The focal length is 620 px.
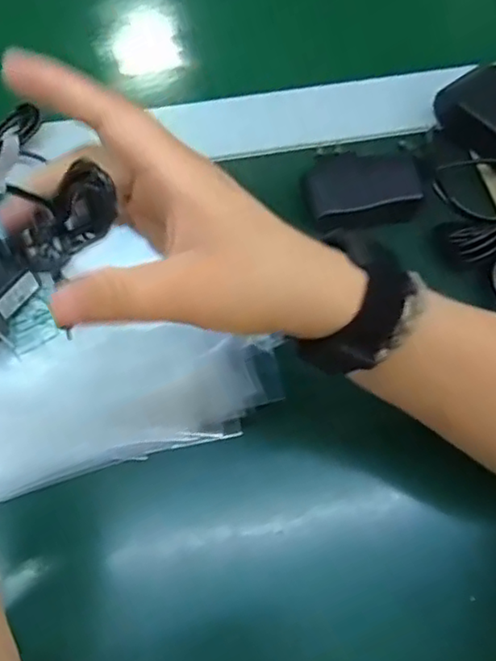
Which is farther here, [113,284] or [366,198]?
[366,198]

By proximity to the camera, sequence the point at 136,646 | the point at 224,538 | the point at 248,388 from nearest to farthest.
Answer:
the point at 248,388, the point at 136,646, the point at 224,538

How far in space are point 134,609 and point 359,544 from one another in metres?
0.18

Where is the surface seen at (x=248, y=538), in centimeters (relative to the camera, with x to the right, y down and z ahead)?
(0.0, 16.3, 47.7)

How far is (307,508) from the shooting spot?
0.48 metres

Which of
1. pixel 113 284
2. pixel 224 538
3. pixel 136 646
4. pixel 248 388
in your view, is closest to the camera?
pixel 113 284

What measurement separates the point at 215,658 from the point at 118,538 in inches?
4.51

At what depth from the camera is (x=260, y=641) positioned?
45.3 cm

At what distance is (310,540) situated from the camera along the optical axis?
1.556ft

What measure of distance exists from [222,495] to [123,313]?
29.3 cm

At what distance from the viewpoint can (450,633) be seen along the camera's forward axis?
1.409 ft

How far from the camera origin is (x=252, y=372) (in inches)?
14.86

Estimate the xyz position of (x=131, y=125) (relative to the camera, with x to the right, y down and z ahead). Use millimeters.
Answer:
(-41, -72, 221)

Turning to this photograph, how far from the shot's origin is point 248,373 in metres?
0.38

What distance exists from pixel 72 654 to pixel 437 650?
256mm

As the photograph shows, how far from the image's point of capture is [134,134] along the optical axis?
22.2cm

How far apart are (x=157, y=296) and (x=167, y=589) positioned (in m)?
0.31

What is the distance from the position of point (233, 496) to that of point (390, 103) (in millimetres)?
315

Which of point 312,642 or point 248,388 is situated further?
point 312,642

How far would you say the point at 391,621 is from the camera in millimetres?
447

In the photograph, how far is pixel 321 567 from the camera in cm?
46.8

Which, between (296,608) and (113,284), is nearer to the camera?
(113,284)

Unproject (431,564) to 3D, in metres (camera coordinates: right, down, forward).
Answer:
(0.131, 0.168, 0.446)
